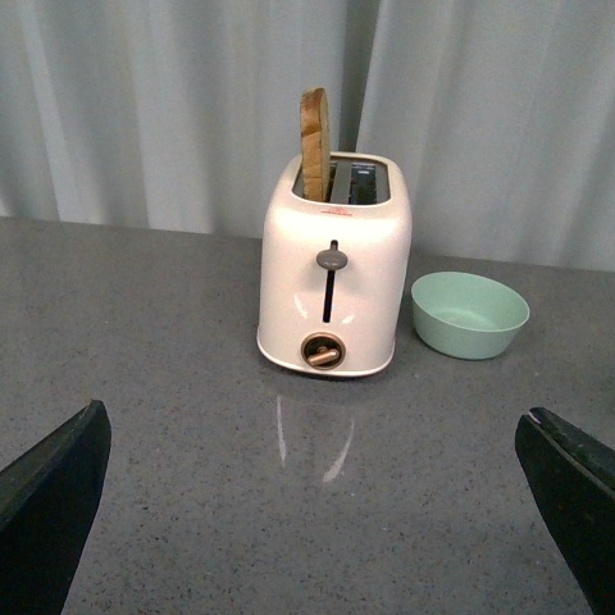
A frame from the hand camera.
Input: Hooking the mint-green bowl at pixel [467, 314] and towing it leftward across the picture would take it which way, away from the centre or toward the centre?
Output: toward the centre
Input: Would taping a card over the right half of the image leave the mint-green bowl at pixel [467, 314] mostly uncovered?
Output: no
